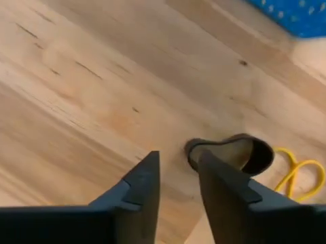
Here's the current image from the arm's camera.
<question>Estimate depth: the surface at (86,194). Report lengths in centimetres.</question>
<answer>Roughly 15 cm.</answer>
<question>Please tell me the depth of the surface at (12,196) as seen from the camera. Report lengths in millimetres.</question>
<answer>Roughly 145 mm.</answer>
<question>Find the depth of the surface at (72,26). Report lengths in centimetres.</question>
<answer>Roughly 14 cm.</answer>
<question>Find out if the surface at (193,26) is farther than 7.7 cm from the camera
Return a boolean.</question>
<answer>True</answer>
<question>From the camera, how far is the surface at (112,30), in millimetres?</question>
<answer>Roughly 143 mm.</answer>
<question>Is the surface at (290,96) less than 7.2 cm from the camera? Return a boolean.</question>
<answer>False</answer>
